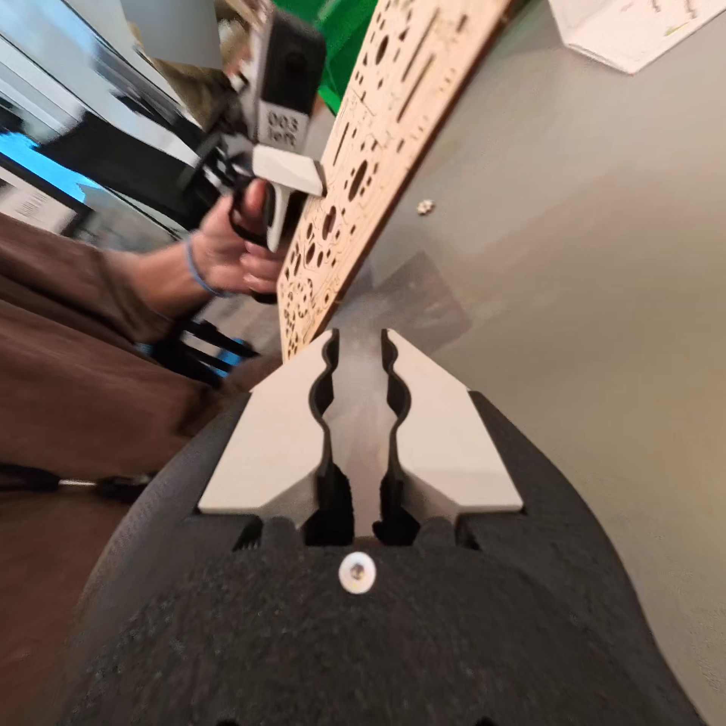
the smooth grey desk seen at (x=570, y=314) distance to camera = 16.3 centimetres
the point at (x=48, y=19) distance to camera = 306.6 centimetres
the point at (x=594, y=573) distance to camera = 5.3 centimetres
the point at (x=60, y=262) distance to camera = 32.8 centimetres
the point at (x=174, y=469) distance to camera = 7.1 centimetres
the point at (x=196, y=224) distance to camera = 107.9 centimetres
nearer of the point at (x=34, y=342) and the point at (x=124, y=48) = the point at (x=34, y=342)
real distance the point at (x=124, y=48) to the smooth grey desk seen at (x=570, y=314) = 524.0 centimetres
